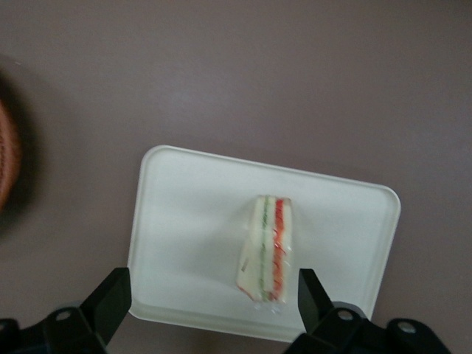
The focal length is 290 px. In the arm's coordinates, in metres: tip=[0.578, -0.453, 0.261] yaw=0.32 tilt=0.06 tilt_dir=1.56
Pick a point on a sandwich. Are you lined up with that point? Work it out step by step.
Sandwich: pixel (269, 250)
Going straight down, the gripper lands at: (225, 198)
Gap right in the picture ≈ 0.055 m
Gap up in the picture ≈ -0.056 m
Picture right, in the arm's axes = (cos(yaw), sin(yaw)) = (cos(0.32), sin(0.32)) = (0.949, 0.315)
Picture up, in the arm's axes = (-sin(yaw), cos(yaw)) = (-0.315, 0.949)
Move = gap right × picture right + gap up × picture up = 0.055 × (0.949, 0.315) + (-0.056) × (-0.315, 0.949) = (0.070, -0.036) m
Target = tip + move = (0.578, -0.453) + (0.070, -0.036) = (0.648, -0.489) m
Length of the move = √(0.070² + (-0.036)²) = 0.079 m
Lined up (within 0.02 m)? 0.079 ≥ 0.02, so no
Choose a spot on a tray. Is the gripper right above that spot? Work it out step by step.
Tray: pixel (185, 222)
Going straight down, the gripper lands at: (225, 198)
Gap right in the picture ≈ -0.060 m
Gap up in the picture ≈ -0.035 m
Picture right, in the arm's axes = (cos(yaw), sin(yaw)) = (cos(0.32), sin(0.32)) = (0.949, 0.315)
Picture up, in the arm's axes = (-sin(yaw), cos(yaw)) = (-0.315, 0.949)
Move = gap right × picture right + gap up × picture up = -0.060 × (0.949, 0.315) + (-0.035) × (-0.315, 0.949) = (-0.046, -0.052) m
Target = tip + move = (0.578, -0.453) + (-0.046, -0.052) = (0.532, -0.505) m
Length of the move = √((-0.046)² + (-0.052)²) = 0.069 m
Lined up (within 0.02 m)? 0.069 ≥ 0.02, so no
